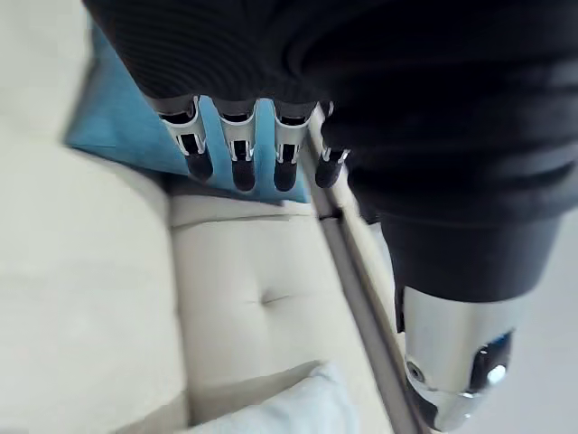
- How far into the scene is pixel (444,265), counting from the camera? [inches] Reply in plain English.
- It's 3.0 in away.
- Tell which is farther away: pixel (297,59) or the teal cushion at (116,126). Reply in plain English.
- It's the teal cushion at (116,126).
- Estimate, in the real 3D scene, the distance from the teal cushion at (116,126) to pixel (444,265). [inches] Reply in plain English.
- It comes to 21.1 in.
